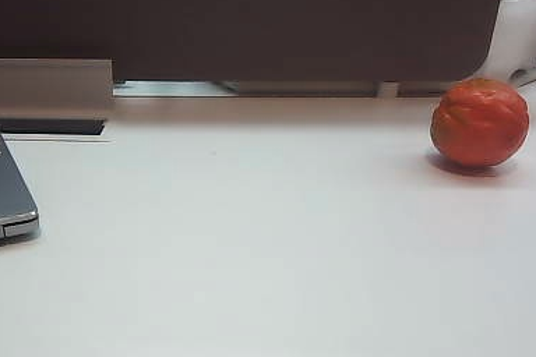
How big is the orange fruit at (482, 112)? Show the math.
Actual span ≈ 7.3 cm
Edges: (471, 167), (489, 79)
Apparent span = √((489 − 471)² + (167 − 79)²) = 90 px
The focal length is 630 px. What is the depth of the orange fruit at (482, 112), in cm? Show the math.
Depth = focal length × actual span ÷ apparent span = 630 × 7.3 ÷ 90 = 51.1 cm
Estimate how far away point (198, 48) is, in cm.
72.2
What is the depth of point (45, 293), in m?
0.404
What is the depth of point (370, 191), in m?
0.530
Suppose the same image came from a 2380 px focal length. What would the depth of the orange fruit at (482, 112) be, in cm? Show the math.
Depth = focal length × actual span ÷ apparent span = 2380 × 7.3 ÷ 90 = 193.0 cm
